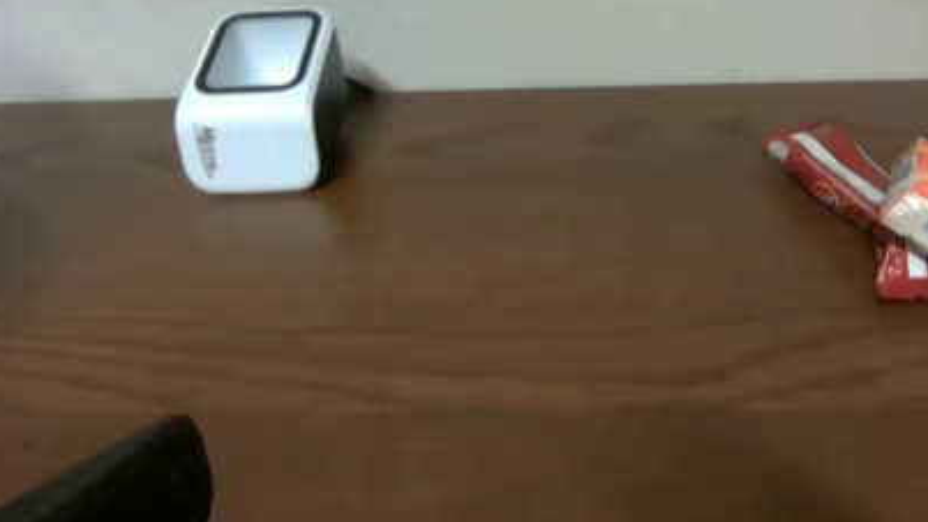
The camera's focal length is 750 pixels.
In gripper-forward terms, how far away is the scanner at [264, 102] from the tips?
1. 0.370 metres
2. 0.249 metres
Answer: 1
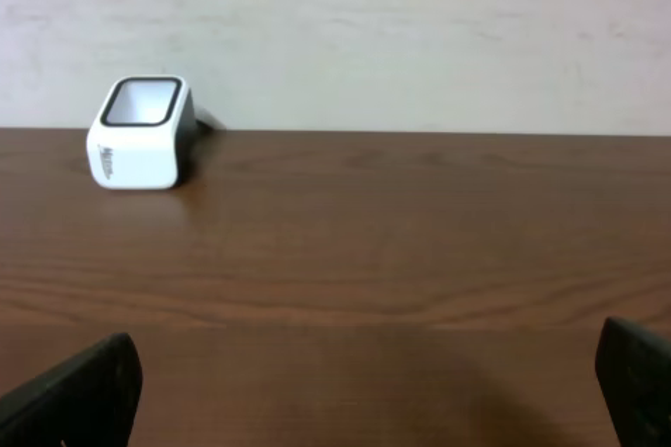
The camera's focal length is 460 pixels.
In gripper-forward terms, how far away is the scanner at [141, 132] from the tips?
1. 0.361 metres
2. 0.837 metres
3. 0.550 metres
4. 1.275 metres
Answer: 1
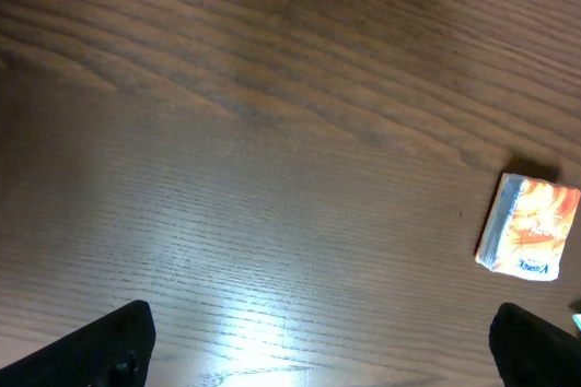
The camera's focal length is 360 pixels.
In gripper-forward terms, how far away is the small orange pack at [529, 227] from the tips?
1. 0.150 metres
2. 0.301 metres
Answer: 1
